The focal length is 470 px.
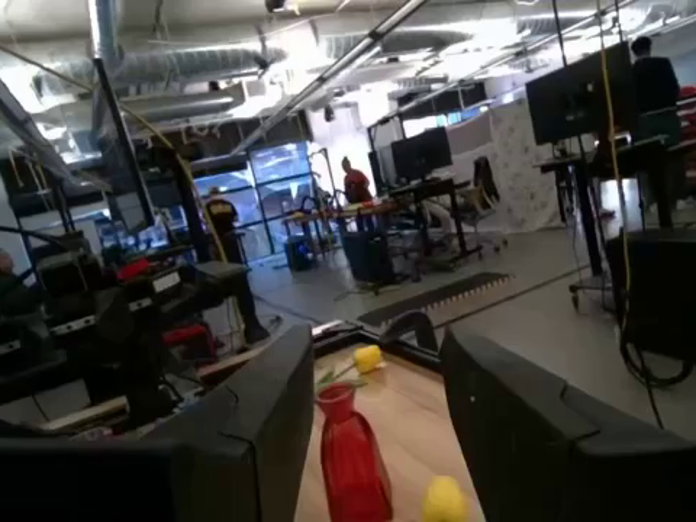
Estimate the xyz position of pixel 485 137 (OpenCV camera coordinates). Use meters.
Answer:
(1.586, -1.437, 5.491)

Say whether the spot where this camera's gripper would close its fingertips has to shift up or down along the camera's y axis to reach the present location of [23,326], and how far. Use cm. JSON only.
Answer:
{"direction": "down", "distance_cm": 5.1}

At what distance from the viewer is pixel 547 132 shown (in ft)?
9.59

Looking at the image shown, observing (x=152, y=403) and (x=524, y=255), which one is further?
(x=524, y=255)

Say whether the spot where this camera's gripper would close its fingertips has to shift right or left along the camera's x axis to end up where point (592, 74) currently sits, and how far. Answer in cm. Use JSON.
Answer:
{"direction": "right", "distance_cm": 127.2}

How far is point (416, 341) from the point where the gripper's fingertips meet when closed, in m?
0.67

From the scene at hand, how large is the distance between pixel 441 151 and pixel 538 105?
5.840 ft

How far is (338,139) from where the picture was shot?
18.536 ft

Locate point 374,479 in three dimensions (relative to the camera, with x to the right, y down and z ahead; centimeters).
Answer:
(2.2, 17.6, 37.8)

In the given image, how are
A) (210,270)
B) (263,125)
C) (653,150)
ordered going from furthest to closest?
1. (263,125)
2. (653,150)
3. (210,270)

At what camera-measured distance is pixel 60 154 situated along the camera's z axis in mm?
4579

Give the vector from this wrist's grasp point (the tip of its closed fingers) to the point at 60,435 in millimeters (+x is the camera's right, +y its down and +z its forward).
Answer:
(-416, 228, 541)

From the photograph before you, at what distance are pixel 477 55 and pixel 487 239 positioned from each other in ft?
7.15

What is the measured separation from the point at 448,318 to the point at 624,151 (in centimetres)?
152.6

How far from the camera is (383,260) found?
4800mm

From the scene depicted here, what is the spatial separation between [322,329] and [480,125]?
512.6 centimetres

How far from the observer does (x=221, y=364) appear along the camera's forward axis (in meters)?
0.82

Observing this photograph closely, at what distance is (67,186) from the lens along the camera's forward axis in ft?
15.93

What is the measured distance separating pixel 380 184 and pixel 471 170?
1.05 m

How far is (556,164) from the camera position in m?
2.85

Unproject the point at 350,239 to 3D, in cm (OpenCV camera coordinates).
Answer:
(2.1, -22.0, 495.6)

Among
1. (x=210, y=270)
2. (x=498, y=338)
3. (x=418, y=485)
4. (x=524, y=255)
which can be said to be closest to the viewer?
(x=418, y=485)

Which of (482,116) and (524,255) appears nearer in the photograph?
(524,255)

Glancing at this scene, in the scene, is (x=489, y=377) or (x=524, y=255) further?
(x=524, y=255)

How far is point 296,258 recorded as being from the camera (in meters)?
5.78

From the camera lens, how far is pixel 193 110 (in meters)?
5.20

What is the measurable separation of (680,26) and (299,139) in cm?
409.0
